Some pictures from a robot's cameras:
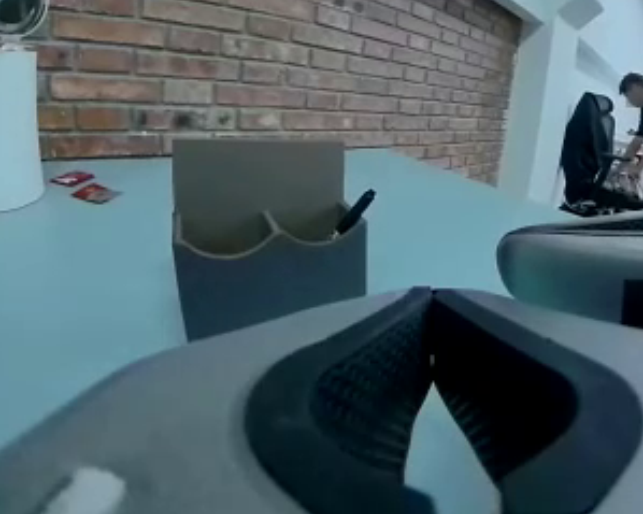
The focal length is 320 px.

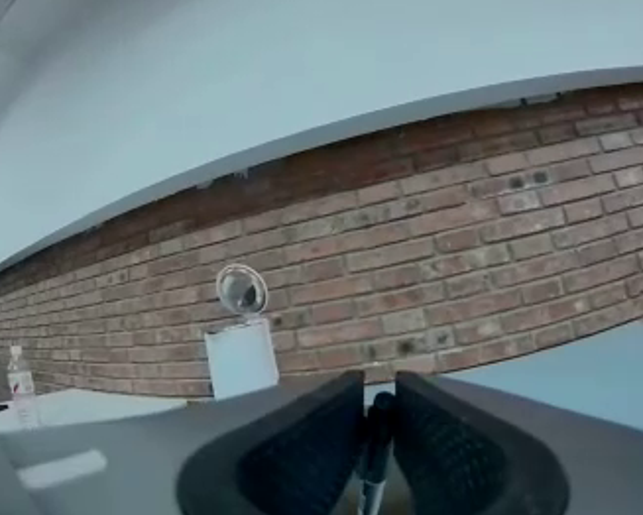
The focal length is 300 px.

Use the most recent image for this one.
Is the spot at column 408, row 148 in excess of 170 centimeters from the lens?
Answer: No.
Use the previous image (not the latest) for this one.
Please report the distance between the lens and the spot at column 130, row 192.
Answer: 53.4 centimeters.
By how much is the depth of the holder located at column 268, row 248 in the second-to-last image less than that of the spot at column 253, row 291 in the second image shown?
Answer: 45.6 centimeters.
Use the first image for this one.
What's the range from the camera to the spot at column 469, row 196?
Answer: 64.8 centimeters.
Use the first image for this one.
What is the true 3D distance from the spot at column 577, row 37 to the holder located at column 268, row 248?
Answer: 197.3 centimeters.
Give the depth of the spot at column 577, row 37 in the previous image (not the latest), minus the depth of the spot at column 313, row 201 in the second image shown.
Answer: 28.7 centimeters.
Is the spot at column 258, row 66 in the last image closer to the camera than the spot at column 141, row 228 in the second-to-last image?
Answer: No.
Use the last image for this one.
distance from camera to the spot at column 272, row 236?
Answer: 84.3 centimeters.
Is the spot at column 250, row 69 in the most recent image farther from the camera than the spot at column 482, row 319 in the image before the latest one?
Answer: Yes.
